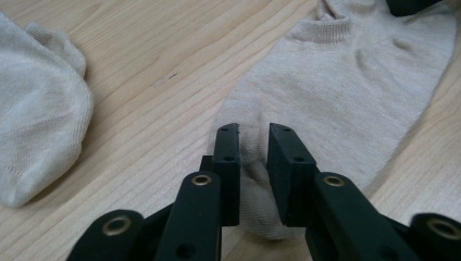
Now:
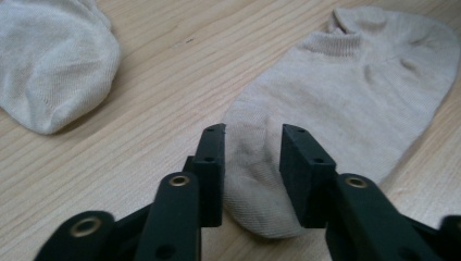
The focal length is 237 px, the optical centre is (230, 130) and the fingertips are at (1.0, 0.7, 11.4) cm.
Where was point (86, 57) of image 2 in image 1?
[54, 111]
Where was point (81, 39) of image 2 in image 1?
[47, 91]
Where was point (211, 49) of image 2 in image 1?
[197, 86]
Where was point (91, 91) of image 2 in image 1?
[63, 150]
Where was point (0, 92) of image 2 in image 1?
out of view
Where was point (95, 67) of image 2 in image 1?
[65, 121]
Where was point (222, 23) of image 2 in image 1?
[209, 51]
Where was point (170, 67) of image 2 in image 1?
[150, 112]
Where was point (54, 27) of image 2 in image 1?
[17, 79]
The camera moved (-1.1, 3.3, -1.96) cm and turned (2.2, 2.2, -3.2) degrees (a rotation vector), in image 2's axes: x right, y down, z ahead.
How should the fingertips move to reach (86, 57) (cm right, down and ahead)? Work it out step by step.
Match in image 1: (54, 111)
Lens distortion: small
Corrected for the turn = (54, 111) rotated by (-2.2, -2.2, 3.2) degrees = (41, 109)
Disparity in y = 109 - 57 = 52 px
Pixels from centre = 109 - 130 = -21 px
Depth = (focal length * move down - pixels from centre * move ahead) / disparity = (237 * 3.3 - (-21) * (-1.96)) / 52 = (782.1 - 41.16) / 52 = 740.94 / 52 = 14.2 cm
Right of the camera = (x - centre x) * depth / focal length = (86 - 230) * 14.2 / 237 = -8.6 cm
Down from the camera = (y - centre y) * depth / focal length = (57 - 130) * 14.2 / 237 = -4.4 cm
Offset = (right, down, depth) - fingertips = (-8.6, -4.4, 14.2) - (1.0, 0.7, 11.4) = (-9.6, -5.1, 2.8) cm
Would closing now pinch that exact spot? no
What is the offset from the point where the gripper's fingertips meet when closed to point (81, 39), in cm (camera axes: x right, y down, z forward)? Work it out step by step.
Match in image 1: (47, 91)
Lens distortion: small
Corrected for the turn = (47, 91) rotated by (-2.2, -2.2, 3.2) degrees = (36, 89)
Disparity in y = 89 - 39 = 50 px
Pixels from centre = 89 - 130 = -41 px
Depth = (focal length * move down - pixels from centre * move ahead) / disparity = (237 * 3.3 - (-41) * (-1.96)) / 50 = (782.1 - 80.36) / 50 = 701.74 / 50 = 14.0 cm
Right of the camera ≈ -9.0 cm
Down from the camera ≈ -5.4 cm
Offset = (right, down, depth) - fingertips = (-9.0, -5.4, 14.0) - (1.0, 0.7, 11.4) = (-10.0, -6.1, 2.6) cm
Would closing now pinch that exact spot? no
